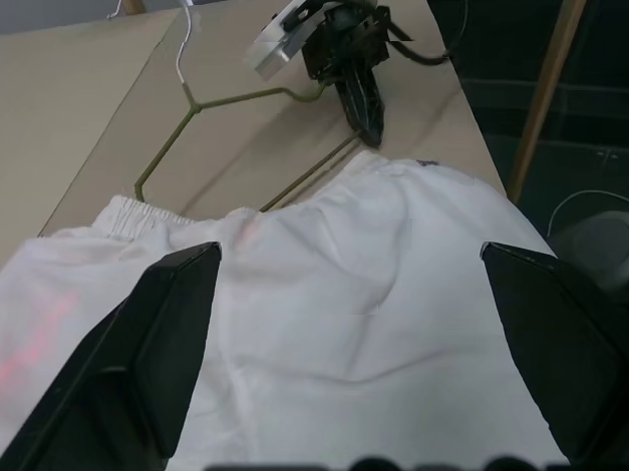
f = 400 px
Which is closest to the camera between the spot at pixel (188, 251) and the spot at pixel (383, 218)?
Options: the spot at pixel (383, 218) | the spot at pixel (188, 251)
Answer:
the spot at pixel (188, 251)
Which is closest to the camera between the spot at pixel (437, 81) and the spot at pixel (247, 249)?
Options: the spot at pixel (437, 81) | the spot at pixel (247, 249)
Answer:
the spot at pixel (247, 249)
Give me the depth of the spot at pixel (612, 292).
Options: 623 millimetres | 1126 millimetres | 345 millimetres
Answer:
345 millimetres
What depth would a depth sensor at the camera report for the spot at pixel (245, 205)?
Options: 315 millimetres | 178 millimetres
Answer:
315 millimetres
